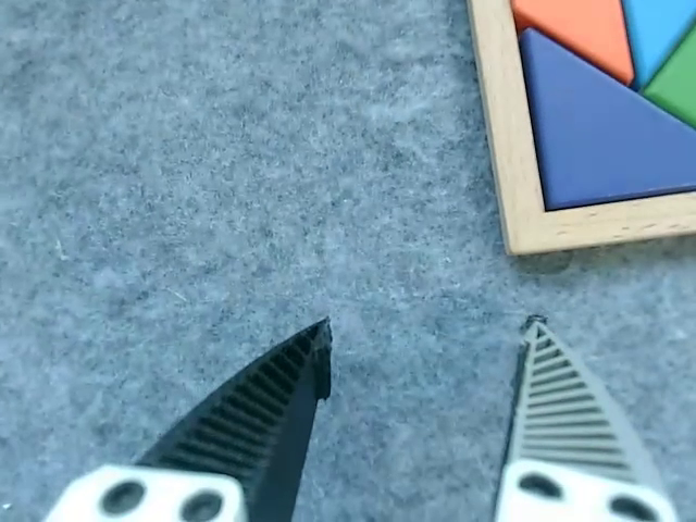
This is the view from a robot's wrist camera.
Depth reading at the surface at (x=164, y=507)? 7.1 cm
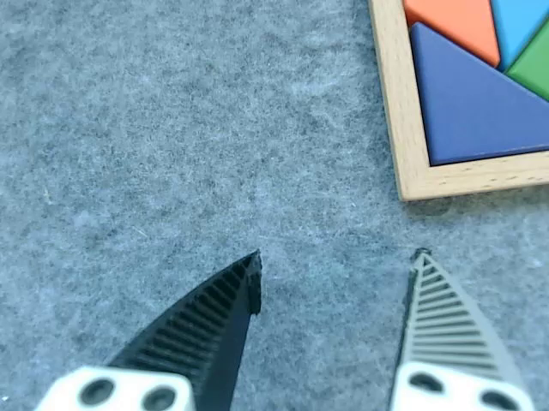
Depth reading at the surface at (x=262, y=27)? 14.1 cm
